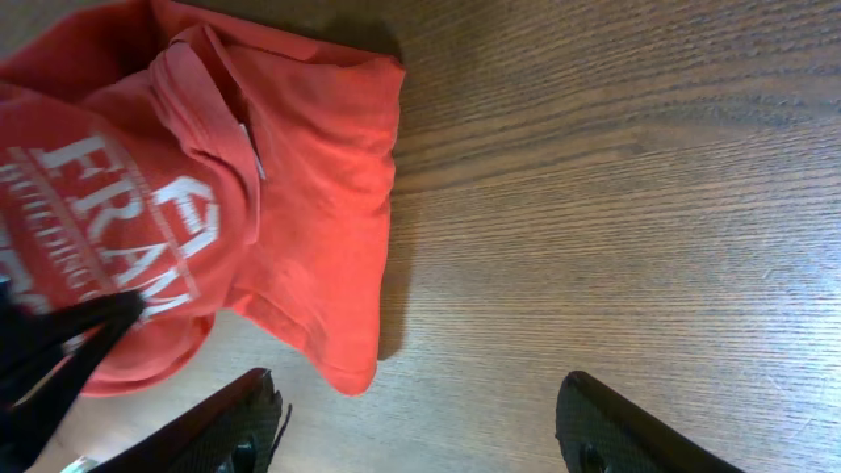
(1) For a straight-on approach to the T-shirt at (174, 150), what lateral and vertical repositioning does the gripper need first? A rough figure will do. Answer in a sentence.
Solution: Before approaching the T-shirt, the arm must first move 11 cm to the left and 3 cm up.
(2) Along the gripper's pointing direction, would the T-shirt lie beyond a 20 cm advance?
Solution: no
